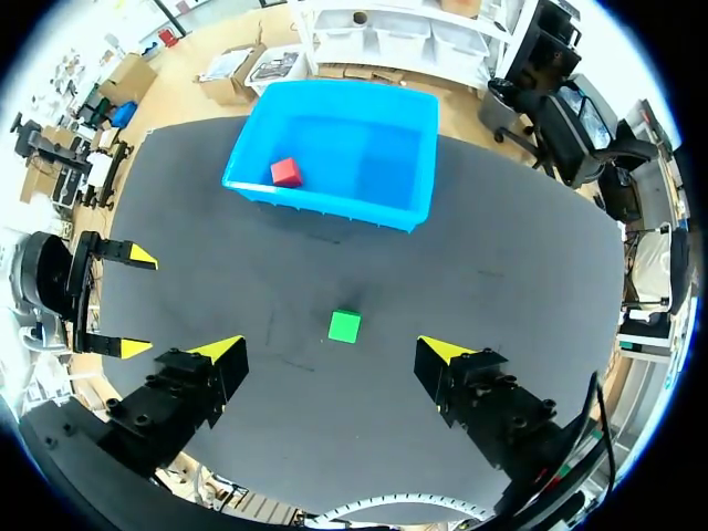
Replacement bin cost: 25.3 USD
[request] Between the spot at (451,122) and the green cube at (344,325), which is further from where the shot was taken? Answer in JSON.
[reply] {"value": "spot at (451,122)"}
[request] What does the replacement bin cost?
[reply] The replacement bin costs 25.3 USD.
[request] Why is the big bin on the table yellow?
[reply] The big bin on the table is blue, not yellow.
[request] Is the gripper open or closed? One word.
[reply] Open
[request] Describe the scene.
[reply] A dark grey table holds a blue plastic bin with a red cube inside, and a green cube sits on the tabletop. Black gripper fingers with yellow tips reach in from the bottom and left. Around the table are cardboard boxes, white shelving and office chairs in a cluttered room.
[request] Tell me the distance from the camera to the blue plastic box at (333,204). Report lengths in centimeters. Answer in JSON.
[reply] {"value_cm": 21.3}
